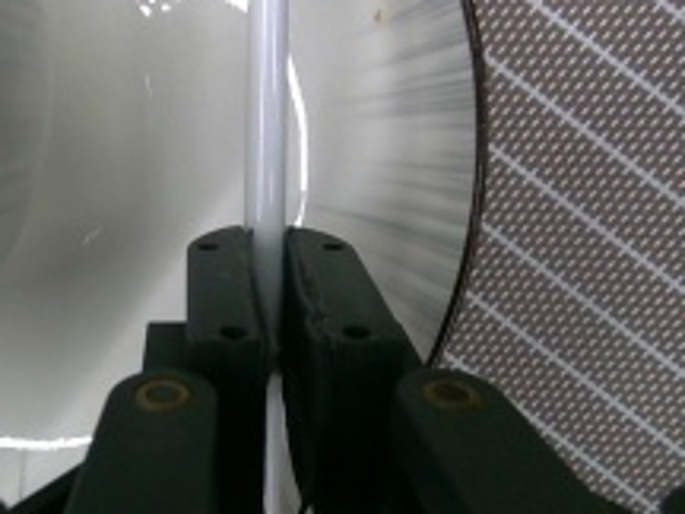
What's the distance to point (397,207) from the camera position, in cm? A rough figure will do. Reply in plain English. The depth is 12 cm.
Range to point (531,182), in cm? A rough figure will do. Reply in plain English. 14 cm or so.
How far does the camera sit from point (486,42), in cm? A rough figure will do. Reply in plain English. Roughly 14 cm.
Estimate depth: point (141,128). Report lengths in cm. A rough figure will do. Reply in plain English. Around 13 cm.
